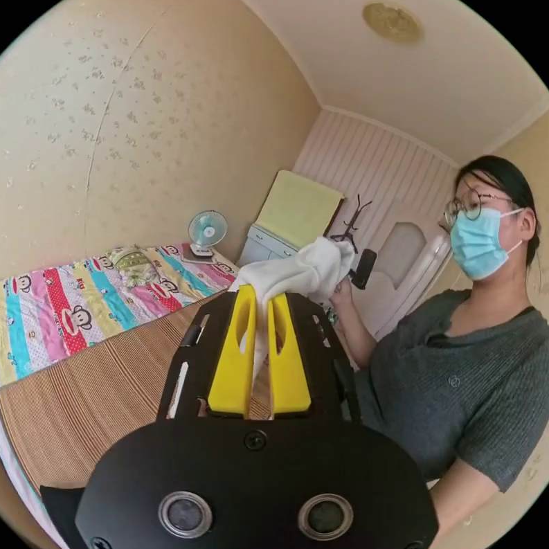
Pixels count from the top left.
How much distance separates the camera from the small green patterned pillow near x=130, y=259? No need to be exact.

104 centimeters

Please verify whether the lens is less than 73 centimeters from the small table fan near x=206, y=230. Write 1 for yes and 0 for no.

0

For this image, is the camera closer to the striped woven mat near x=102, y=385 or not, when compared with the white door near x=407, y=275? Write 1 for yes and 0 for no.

1

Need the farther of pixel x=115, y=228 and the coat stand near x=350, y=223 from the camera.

The coat stand near x=350, y=223

